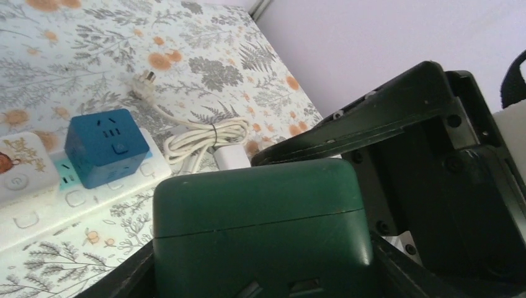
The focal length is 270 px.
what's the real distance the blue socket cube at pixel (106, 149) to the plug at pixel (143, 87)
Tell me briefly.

About 173 millimetres apart.

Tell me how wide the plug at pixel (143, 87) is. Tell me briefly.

The plug at pixel (143, 87): about 36 millimetres.

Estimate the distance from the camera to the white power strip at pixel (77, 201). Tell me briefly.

282 millimetres or so.

